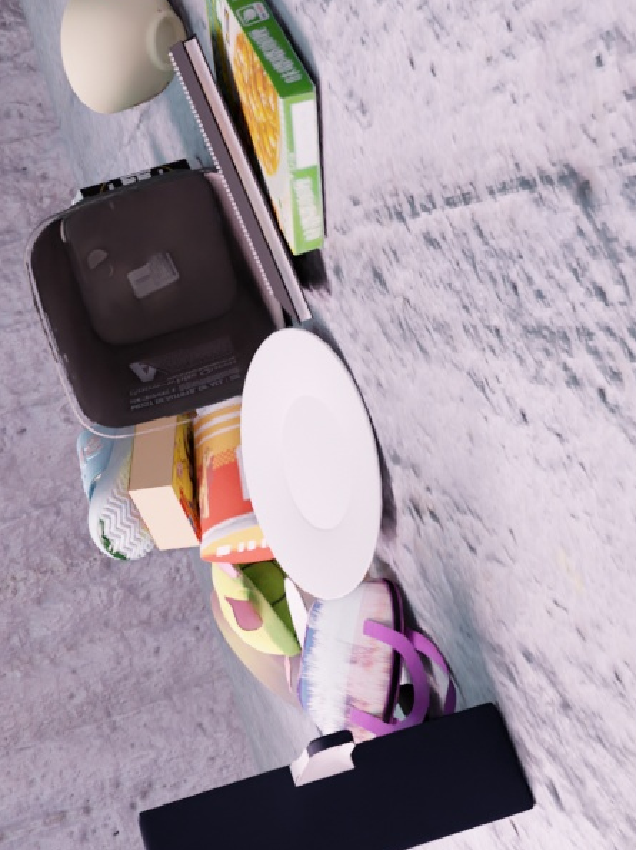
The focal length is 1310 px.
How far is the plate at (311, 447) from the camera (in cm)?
100.4
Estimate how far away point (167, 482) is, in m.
1.170
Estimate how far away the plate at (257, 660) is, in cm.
146.5
